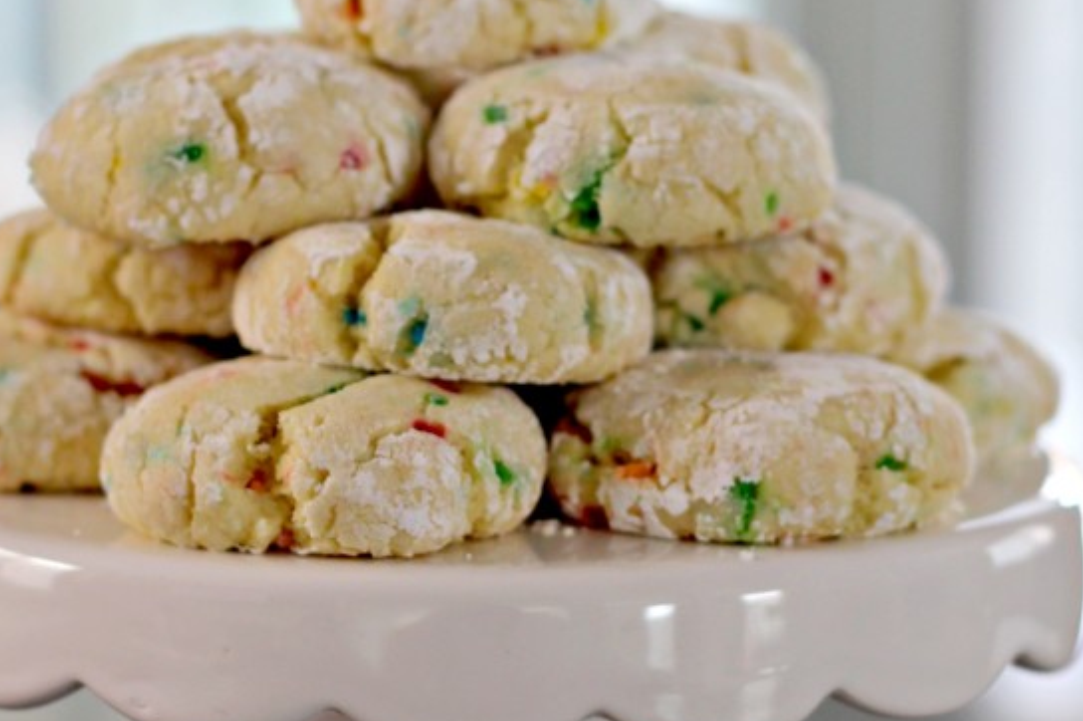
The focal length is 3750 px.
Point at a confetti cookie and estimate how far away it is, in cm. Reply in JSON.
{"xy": [323, 461], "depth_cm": 48.5}
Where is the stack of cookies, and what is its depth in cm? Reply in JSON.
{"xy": [474, 301], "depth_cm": 49.4}
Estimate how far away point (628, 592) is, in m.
0.48
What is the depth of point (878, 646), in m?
0.49
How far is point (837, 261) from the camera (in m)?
0.54
